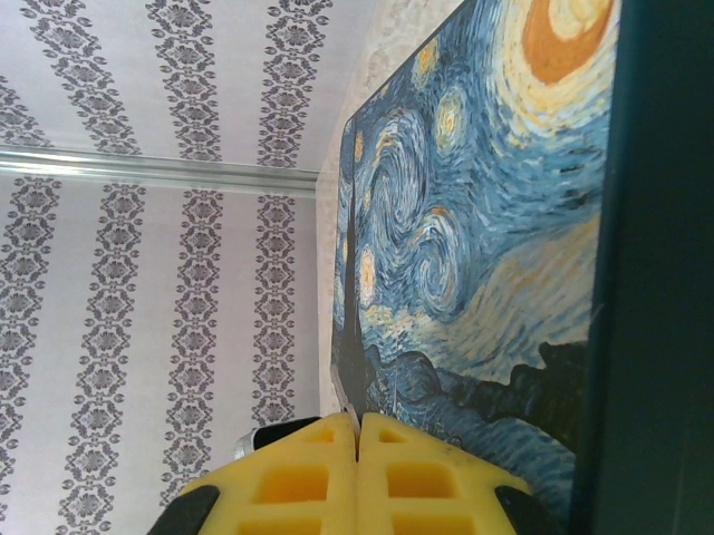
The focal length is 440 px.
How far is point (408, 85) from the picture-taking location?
12.5cm

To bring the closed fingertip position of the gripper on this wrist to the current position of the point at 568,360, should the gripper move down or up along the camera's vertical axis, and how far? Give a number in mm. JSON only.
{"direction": "up", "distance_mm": 23}

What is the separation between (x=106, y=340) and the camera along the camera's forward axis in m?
0.70

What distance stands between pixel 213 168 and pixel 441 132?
771 millimetres

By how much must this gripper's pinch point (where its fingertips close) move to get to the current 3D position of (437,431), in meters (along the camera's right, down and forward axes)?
(0.018, 0.001, 0.006)

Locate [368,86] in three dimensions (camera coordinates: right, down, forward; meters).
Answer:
(0.012, -0.197, 0.463)

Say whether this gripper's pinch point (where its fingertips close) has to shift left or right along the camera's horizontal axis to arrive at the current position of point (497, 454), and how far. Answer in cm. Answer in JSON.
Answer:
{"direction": "right", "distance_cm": 2.4}

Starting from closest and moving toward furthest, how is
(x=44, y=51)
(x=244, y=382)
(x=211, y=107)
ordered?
(x=44, y=51) → (x=211, y=107) → (x=244, y=382)

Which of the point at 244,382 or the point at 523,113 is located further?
the point at 244,382

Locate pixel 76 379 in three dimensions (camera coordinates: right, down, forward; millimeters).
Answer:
(-437, 167, 676)

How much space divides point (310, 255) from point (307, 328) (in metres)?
0.14

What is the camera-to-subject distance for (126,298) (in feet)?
2.39

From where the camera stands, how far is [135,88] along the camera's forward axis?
1.997 ft

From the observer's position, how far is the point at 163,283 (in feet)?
2.46

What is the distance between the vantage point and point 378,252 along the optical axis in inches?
5.70

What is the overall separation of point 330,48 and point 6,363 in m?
0.66

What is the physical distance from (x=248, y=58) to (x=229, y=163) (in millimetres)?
268

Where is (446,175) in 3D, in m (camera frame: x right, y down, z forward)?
(0.020, -0.022, 0.100)

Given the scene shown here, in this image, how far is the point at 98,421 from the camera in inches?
26.28

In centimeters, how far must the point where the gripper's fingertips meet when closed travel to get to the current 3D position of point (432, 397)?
2.0

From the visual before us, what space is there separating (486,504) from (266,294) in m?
0.75

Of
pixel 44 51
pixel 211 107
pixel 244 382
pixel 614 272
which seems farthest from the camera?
pixel 244 382

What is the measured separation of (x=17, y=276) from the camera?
0.70m

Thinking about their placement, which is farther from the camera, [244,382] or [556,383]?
[244,382]

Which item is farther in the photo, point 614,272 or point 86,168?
point 86,168

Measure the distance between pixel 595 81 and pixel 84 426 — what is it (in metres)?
0.79

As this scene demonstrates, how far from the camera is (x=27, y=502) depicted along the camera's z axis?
61.9 centimetres
